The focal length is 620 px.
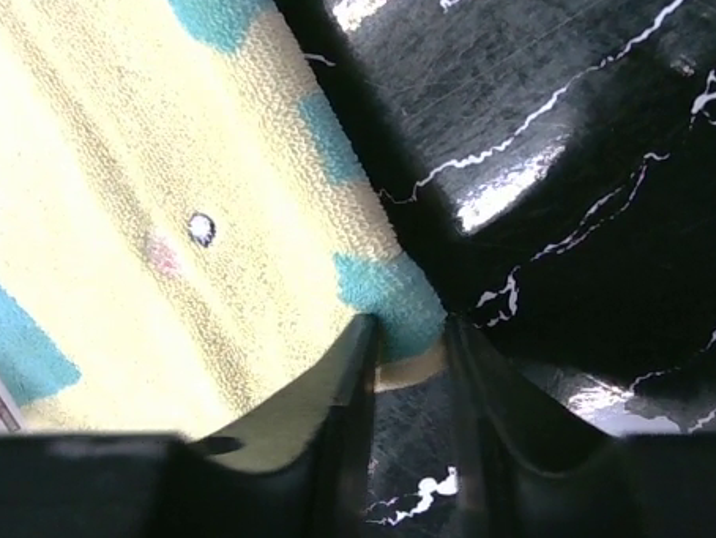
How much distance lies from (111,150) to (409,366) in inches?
4.12

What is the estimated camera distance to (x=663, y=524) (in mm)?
32

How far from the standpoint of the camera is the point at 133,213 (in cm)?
18.4

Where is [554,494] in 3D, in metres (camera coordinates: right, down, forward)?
(0.014, 0.016, 0.044)

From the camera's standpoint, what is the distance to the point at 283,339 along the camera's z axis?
0.17 metres

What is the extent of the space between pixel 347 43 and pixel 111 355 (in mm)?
148

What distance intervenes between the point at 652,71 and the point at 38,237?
0.667 ft

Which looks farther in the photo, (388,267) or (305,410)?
(388,267)

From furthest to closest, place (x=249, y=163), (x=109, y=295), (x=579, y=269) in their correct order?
(x=109, y=295)
(x=249, y=163)
(x=579, y=269)

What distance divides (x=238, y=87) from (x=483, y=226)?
2.47 inches

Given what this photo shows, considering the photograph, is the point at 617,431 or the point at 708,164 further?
the point at 617,431

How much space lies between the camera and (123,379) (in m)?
0.23

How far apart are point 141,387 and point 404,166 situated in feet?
0.45

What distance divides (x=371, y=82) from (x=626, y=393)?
0.09 metres

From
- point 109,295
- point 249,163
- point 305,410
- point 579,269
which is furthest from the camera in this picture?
point 109,295

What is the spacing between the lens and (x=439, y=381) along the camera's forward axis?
0.16 metres

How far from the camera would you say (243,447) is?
0.245 feet

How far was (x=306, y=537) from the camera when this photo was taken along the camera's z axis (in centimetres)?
6.6

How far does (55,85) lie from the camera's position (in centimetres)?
18.2

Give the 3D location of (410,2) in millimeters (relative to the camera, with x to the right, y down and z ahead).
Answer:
(11, -56, 127)

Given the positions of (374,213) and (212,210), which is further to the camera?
(212,210)

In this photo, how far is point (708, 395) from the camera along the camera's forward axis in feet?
0.40

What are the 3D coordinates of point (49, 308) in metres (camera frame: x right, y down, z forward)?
(-0.113, 0.014, 0.240)
